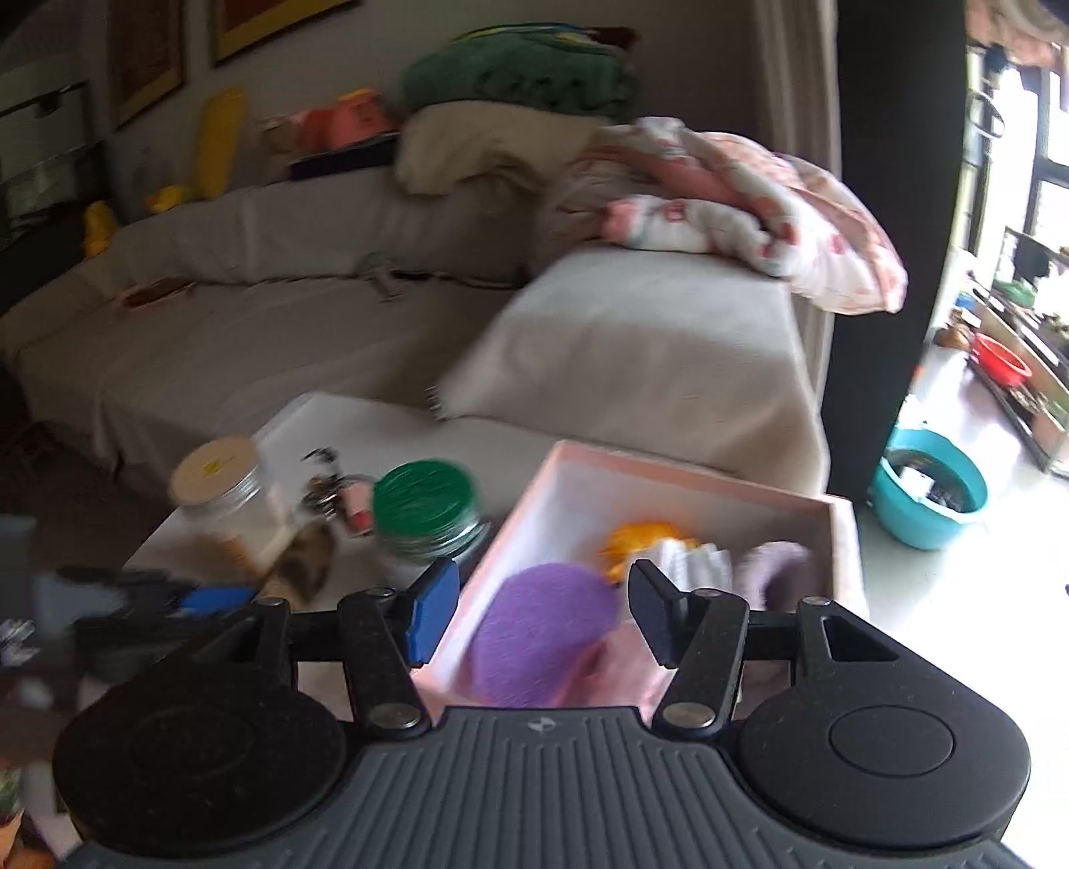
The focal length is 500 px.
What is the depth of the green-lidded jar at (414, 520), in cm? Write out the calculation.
True span: about 6.2 cm
Opposite edges: (375, 532), (478, 501)
Span in pixels = sqrt((478 - 375)^2 + (532 - 501)^2) = 108 px
Depth = focal length * true span / span in pixels = 500 * 6.2 / 108 = 28.7 cm
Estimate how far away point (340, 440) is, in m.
0.461
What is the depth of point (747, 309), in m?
0.369
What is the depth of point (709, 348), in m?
0.343
